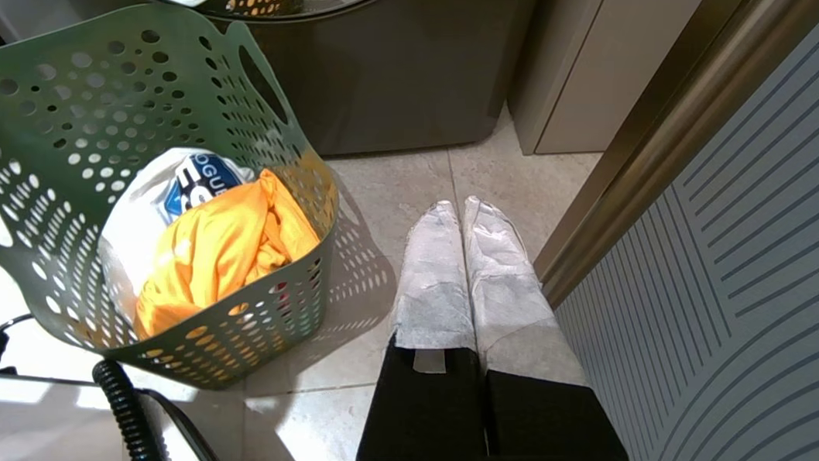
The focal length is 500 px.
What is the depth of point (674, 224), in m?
0.390
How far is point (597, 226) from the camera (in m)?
0.463
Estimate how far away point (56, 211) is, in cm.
61.1
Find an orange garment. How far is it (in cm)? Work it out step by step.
Position in the image: (242, 235)
Edge pixels: (142, 289), (298, 205)
Apparent span = sqrt((298 - 142)^2 + (289 - 205)^2) = 177 px
Actual span: about 21.4 cm
Depth = focal length * actual span / apparent span = 500 * 21.4 / 177 = 60.5 cm
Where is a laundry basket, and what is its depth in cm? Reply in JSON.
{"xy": [66, 107], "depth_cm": 59.8}
